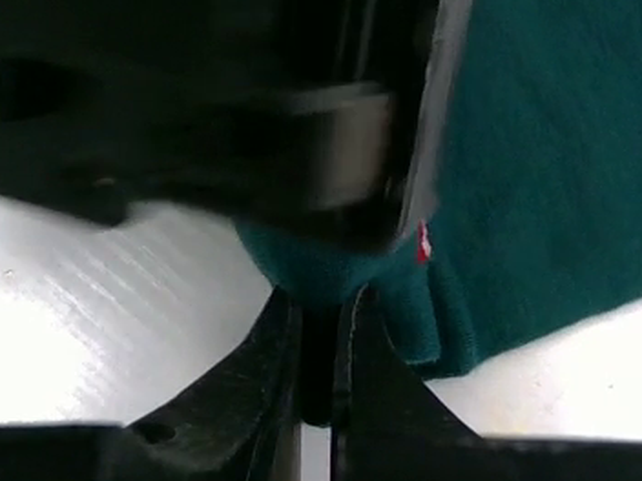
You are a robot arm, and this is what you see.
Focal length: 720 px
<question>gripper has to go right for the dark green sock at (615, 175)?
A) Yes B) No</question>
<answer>A</answer>
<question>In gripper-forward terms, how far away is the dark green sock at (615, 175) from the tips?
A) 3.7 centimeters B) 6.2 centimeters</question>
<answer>A</answer>
